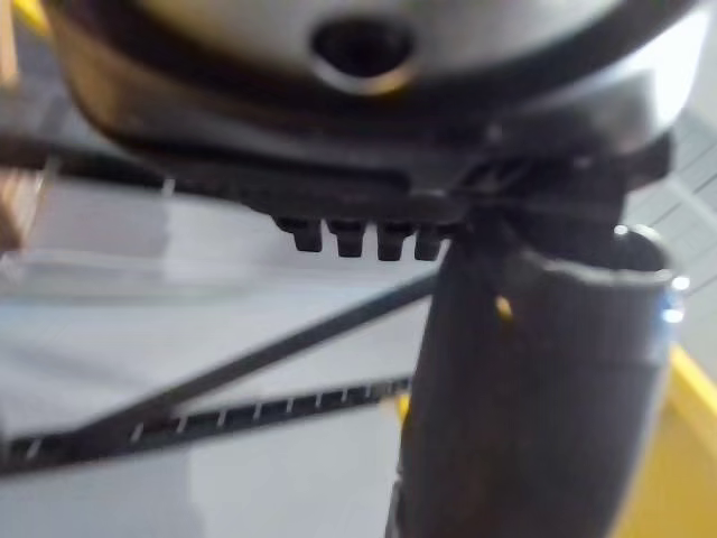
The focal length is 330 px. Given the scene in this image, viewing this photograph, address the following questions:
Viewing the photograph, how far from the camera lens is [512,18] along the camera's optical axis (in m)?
0.04

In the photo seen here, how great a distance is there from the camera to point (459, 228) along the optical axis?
5.9cm

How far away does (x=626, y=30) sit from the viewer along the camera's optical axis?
35mm

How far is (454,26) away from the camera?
0.120 ft

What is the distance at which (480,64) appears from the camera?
0.120ft

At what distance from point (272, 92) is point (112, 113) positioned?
0.066ft

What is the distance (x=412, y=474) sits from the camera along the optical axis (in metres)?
0.07

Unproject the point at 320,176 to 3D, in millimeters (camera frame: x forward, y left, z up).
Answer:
(45, 7, 15)

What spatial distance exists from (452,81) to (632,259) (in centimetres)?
3.2

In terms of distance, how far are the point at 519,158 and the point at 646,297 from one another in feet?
0.07

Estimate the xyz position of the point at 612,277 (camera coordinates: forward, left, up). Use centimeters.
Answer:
(3.8, -2.7, 0.1)

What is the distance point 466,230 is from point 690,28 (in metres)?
0.04

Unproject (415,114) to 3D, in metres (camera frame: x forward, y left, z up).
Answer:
(0.039, -0.005, 0.020)

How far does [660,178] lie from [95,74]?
73mm

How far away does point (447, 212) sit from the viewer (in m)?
0.06

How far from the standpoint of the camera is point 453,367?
2.17 inches

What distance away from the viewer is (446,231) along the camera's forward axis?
76 millimetres
